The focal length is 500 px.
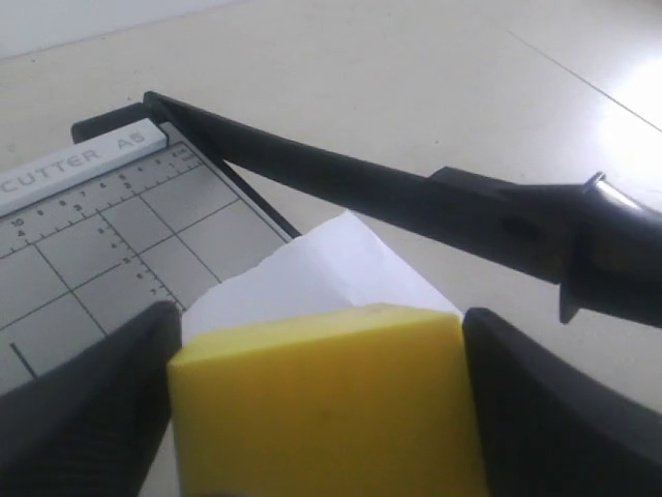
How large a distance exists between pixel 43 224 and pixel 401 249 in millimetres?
195

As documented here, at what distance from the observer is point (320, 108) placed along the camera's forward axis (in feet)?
1.254

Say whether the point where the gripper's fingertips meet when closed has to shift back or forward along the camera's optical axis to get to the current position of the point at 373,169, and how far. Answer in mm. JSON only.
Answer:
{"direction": "forward", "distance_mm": 71}

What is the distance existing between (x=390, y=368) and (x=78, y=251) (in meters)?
0.174

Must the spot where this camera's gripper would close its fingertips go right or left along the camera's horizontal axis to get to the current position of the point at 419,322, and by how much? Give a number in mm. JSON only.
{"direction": "right", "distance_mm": 20}

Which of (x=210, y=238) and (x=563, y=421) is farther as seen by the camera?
(x=210, y=238)

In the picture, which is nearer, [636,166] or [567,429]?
[567,429]

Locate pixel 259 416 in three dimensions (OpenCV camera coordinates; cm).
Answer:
(-1.2, 3.5, 9.2)

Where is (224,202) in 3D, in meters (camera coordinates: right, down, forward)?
(-0.051, -0.012, 0.257)

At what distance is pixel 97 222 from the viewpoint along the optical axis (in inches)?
9.20

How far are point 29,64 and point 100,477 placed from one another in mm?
349

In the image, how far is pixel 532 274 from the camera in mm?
163

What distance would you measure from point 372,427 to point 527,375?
30mm

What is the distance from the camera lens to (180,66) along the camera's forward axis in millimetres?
378

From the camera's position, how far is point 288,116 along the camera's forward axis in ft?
1.209

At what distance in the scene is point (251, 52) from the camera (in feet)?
1.340

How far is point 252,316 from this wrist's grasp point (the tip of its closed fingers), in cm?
10.2

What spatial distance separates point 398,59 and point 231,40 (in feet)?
0.485

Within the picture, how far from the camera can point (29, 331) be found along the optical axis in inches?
7.75

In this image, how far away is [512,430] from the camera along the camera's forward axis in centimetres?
9.4

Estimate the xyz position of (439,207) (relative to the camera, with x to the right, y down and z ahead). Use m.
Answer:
(0.041, -0.007, 0.176)

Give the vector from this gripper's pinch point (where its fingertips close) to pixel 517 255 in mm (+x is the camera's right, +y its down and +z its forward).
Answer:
(63, -19, 41)

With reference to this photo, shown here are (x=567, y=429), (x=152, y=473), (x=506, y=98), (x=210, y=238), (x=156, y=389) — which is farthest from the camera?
(x=506, y=98)

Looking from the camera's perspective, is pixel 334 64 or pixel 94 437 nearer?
pixel 94 437

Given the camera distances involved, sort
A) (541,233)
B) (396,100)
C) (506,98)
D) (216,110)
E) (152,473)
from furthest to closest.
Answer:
(506,98), (396,100), (216,110), (152,473), (541,233)

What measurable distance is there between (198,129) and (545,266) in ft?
0.636

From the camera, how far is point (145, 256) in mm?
228
